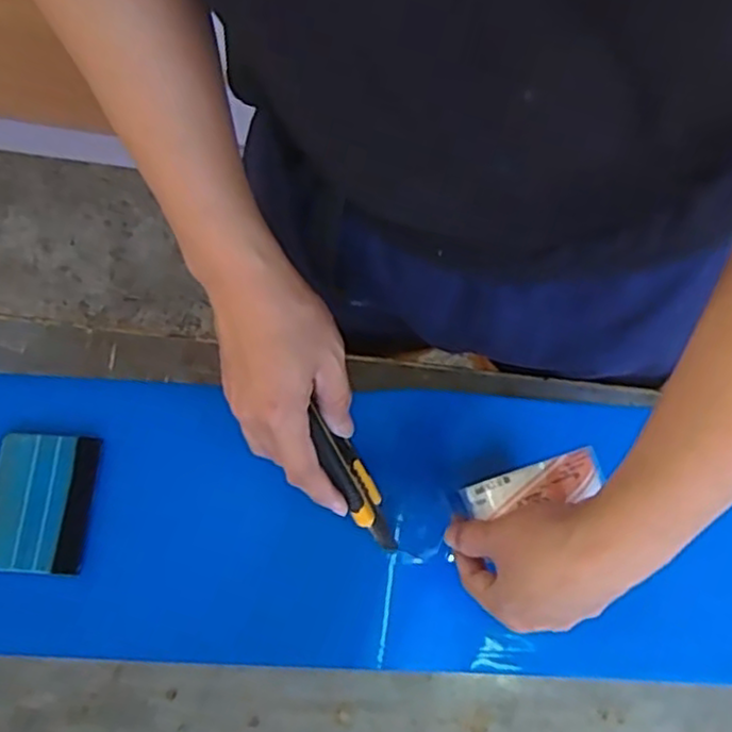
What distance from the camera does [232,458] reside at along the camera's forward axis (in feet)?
1.806

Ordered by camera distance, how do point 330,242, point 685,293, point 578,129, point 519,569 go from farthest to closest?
point 685,293 > point 330,242 > point 519,569 > point 578,129

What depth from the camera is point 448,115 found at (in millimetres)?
321

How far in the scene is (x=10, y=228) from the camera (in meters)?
1.423

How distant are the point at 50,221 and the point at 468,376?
113.8 cm

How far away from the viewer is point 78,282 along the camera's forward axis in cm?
139.5

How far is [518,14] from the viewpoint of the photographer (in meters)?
0.268

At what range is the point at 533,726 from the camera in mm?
494

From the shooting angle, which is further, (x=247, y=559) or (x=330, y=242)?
(x=247, y=559)

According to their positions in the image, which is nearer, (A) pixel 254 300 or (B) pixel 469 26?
(B) pixel 469 26

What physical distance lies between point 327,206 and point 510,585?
0.799ft

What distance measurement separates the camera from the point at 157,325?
1.375 m

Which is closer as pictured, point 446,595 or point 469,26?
point 469,26

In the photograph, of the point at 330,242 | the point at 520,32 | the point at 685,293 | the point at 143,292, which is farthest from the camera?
the point at 143,292

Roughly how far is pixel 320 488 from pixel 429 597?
5.37 inches

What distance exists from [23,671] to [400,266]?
36.6 centimetres

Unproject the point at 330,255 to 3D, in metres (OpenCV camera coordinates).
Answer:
(-0.023, -0.069, 0.469)

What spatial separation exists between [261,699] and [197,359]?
251mm

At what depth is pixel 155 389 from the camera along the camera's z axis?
55.9cm

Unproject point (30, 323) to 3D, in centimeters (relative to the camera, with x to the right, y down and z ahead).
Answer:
(-26.4, -3.3, 57.8)

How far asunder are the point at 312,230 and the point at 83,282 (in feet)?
3.481

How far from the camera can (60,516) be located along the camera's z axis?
51.7 centimetres

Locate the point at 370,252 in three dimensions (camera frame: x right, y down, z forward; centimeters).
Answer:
(0.3, -7.1, 46.7)
